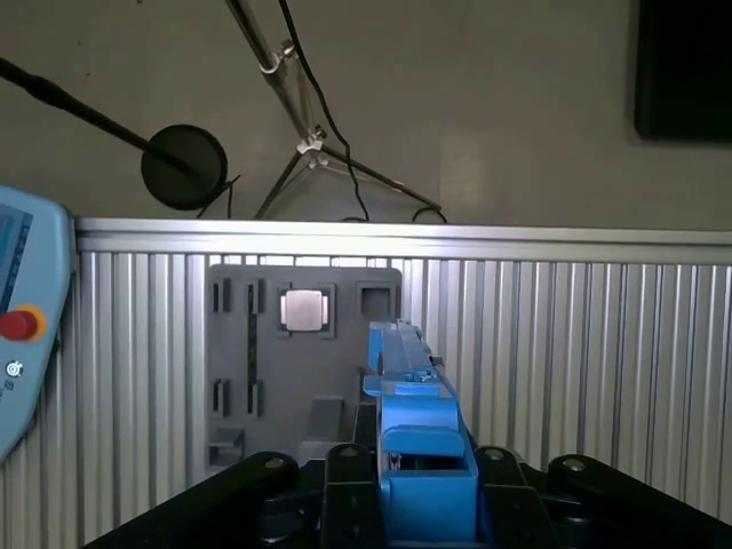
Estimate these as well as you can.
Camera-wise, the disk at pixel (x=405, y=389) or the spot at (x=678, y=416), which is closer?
The disk at pixel (x=405, y=389), it seems.
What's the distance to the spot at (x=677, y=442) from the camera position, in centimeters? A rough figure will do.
Depth: 50 centimeters.
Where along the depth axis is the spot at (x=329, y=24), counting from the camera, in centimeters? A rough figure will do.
Roughly 128 centimeters from the viewpoint.
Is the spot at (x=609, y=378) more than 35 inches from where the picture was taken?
Nope.
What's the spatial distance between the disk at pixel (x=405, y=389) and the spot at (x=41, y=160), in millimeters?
That's roughly 1574 millimeters.
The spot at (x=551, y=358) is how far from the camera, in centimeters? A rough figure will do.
50 centimeters from the camera.
